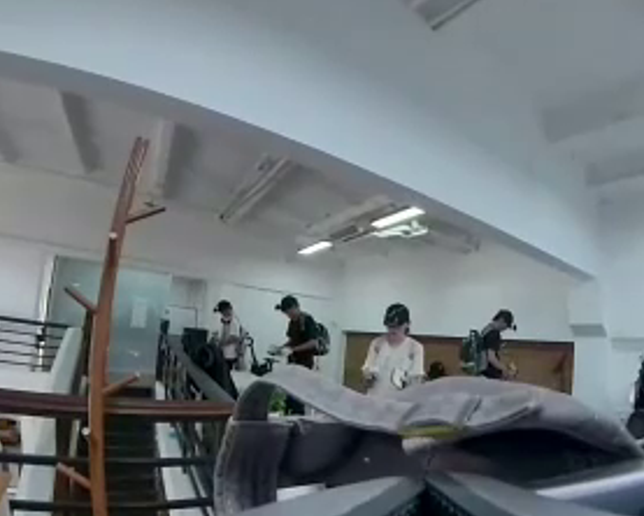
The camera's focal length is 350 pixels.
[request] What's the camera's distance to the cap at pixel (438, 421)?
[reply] 95 mm from the camera.
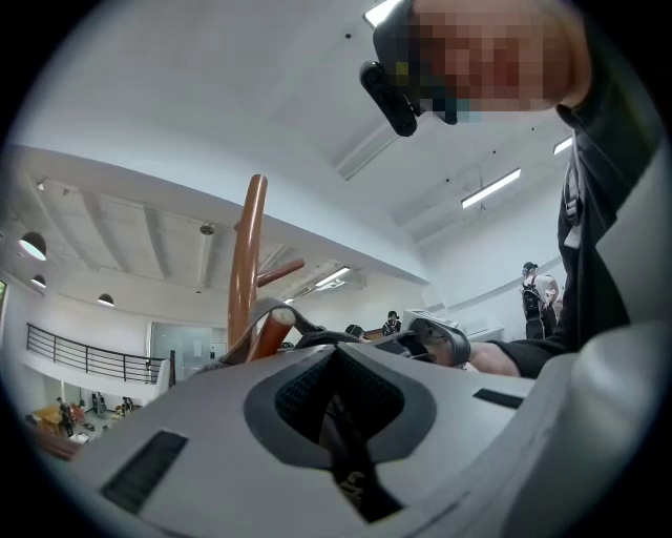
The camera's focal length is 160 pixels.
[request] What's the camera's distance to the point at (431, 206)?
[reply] 2725 mm from the camera.
